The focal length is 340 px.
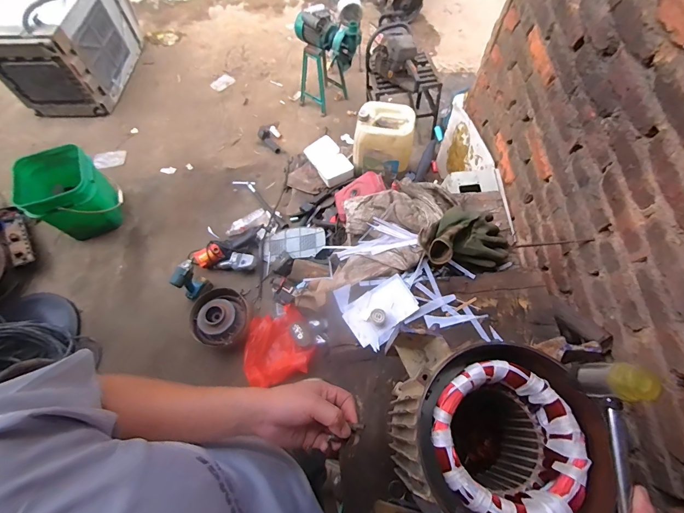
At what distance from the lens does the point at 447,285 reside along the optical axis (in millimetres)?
744

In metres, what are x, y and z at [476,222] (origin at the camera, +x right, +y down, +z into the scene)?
(0.283, -0.071, 0.721)

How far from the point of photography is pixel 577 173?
944mm

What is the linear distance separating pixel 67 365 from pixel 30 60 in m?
2.55

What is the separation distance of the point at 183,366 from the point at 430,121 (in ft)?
6.47

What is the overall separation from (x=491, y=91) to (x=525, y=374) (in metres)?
1.36

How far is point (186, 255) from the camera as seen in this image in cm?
174.8

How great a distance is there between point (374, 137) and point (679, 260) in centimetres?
116.9

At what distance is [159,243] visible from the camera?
1.79 meters

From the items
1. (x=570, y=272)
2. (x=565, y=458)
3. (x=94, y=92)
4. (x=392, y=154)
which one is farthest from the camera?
(x=94, y=92)

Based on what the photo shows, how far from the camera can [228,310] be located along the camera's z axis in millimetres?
1518

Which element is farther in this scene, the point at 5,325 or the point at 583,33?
the point at 5,325

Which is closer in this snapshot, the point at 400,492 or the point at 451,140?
the point at 400,492

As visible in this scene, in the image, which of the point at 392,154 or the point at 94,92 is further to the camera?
the point at 94,92

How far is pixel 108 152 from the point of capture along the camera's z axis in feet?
7.30

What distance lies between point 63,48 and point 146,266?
1402 mm

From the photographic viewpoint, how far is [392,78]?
6.057 ft

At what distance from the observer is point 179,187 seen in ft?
6.55

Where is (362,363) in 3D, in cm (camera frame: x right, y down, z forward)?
(4.1, 21.6, 69.2)

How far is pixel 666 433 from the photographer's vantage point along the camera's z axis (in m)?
0.70

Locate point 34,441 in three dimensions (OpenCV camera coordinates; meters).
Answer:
(-0.192, 0.115, 0.214)

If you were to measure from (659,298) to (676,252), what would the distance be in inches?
4.02

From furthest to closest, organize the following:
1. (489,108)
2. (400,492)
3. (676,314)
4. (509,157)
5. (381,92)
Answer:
(381,92) → (489,108) → (509,157) → (676,314) → (400,492)
